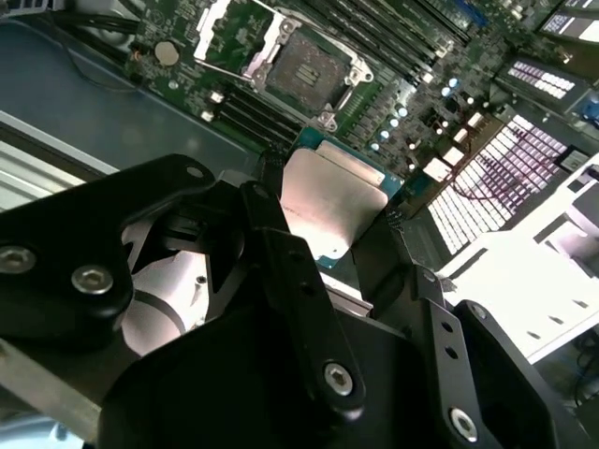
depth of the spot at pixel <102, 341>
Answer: The spot at pixel <102, 341> lies at roughly 2.4 inches from the camera.
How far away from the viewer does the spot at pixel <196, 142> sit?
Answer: From the viewpoint of this photo, the spot at pixel <196, 142> is 13.7 inches away.
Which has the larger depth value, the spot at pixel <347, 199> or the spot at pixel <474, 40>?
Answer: Of the spot at pixel <347, 199> and the spot at pixel <474, 40>, the one sitting further away is the spot at pixel <474, 40>.
